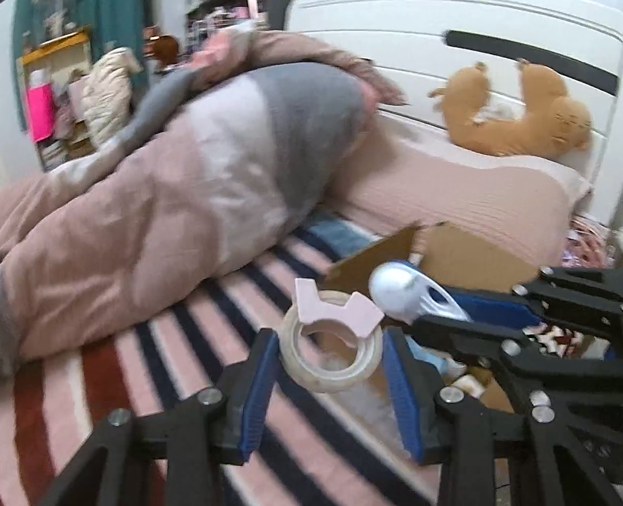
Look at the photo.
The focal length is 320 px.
What depth does the camera see pixel (560, 342) at, in cm? Digits only.
=> 36.3
Tell me the distance from the viewpoint to the tape roll. In cm, please. Digits only.
=> 29.1
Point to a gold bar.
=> No gold bar in this image
Does the photo show a big lumpy quilt? True or false?
=> True
Depth reading at pixel (352, 115), in cm? Digits only.
=> 54.3
Estimate the camera's range to the soft toy. In cm, please. Digits only.
=> 64.1
Is it more than 13cm from the camera to the striped blanket at (136, 400)? True or false?
=> True
